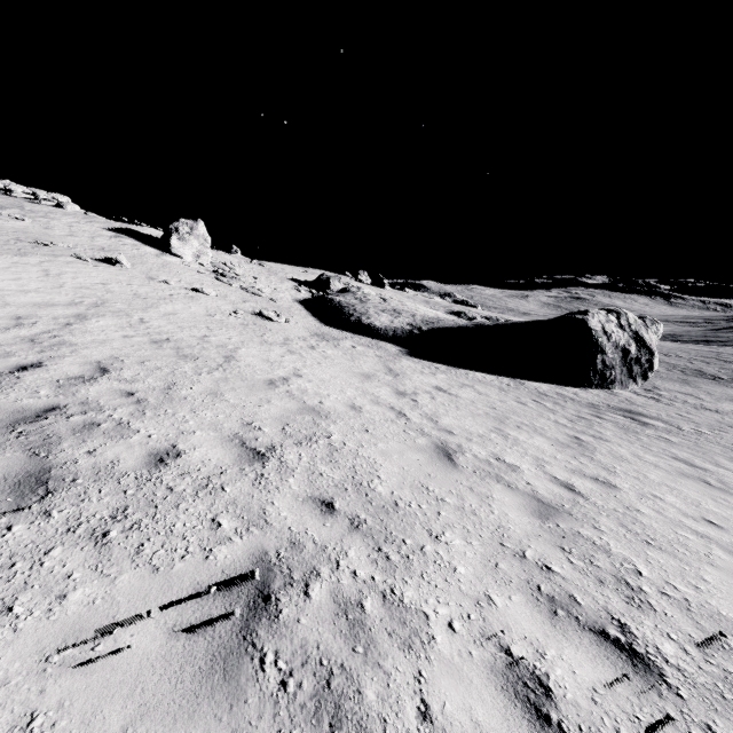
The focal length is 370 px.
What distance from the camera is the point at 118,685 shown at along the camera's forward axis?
200 centimetres

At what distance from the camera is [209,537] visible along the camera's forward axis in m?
3.21

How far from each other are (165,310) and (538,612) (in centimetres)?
1524

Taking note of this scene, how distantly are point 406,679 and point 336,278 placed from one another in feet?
123

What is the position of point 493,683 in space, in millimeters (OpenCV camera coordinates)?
(831, 2079, 2406)

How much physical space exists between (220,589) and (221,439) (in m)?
2.63

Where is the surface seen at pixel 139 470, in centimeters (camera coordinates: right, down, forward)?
(-248, 113, 400)

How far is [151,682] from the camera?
2043mm

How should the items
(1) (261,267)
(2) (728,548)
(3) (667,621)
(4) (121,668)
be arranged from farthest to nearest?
(1) (261,267)
(2) (728,548)
(3) (667,621)
(4) (121,668)

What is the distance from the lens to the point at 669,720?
7.79 ft

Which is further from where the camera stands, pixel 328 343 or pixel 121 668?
pixel 328 343

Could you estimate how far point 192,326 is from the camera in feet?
42.1

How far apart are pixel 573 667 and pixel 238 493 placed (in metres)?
3.24

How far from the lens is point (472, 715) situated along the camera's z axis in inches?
86.2

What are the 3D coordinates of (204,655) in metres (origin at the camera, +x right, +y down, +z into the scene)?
(-0.99, 1.76, 2.23)

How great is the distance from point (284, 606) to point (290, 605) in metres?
0.04

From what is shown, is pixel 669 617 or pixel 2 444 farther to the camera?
pixel 2 444

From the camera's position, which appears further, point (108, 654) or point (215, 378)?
point (215, 378)

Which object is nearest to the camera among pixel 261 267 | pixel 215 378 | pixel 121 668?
pixel 121 668

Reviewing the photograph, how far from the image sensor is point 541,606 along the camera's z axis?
3.15m

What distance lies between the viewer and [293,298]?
96.5 ft

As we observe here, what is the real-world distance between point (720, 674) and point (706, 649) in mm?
218

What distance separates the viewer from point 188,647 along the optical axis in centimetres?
226
